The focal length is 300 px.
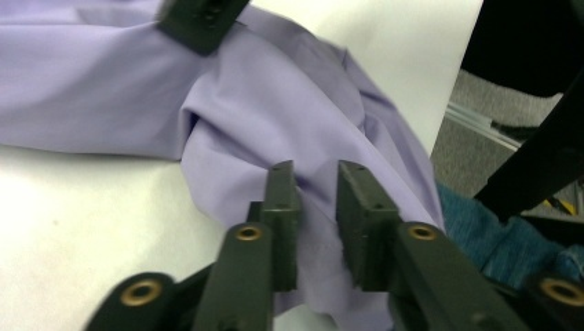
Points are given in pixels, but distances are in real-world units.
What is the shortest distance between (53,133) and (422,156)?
15.6 centimetres

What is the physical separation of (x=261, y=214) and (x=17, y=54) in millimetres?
102

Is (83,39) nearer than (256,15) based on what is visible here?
Yes

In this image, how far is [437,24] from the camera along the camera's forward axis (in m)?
0.26

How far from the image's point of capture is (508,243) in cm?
25.0

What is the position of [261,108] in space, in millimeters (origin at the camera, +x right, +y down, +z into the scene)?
(-12, -23, 119)

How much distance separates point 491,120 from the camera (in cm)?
124.0

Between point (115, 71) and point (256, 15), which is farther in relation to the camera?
point (256, 15)

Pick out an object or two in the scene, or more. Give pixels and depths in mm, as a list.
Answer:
- lilac garment (289,104): 117 mm

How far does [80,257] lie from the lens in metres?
0.12

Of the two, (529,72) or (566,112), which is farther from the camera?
(529,72)

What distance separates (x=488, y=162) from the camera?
3.697ft

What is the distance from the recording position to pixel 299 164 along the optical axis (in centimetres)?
11.3

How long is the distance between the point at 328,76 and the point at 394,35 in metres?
0.13

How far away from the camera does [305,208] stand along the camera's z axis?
10.3cm

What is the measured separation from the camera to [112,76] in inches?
4.29

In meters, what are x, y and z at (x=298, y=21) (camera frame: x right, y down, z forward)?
(0.005, -0.110, 0.227)
